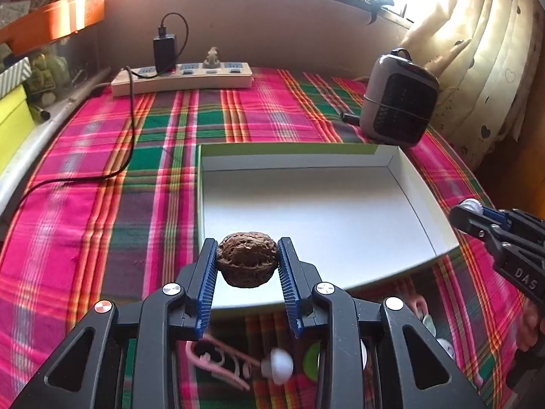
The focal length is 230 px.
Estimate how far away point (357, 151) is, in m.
0.240
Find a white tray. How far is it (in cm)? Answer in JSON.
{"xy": [415, 193], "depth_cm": 21.6}
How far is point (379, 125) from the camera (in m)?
0.283
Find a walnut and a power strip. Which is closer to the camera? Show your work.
Walnut: at (246, 264), depth ~ 9.9 cm
Power strip: at (182, 78), depth ~ 34.9 cm
Depths: 9.9 < 34.9
Closer: walnut
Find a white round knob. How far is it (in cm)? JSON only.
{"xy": [279, 366], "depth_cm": 10.3}
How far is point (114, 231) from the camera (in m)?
0.177
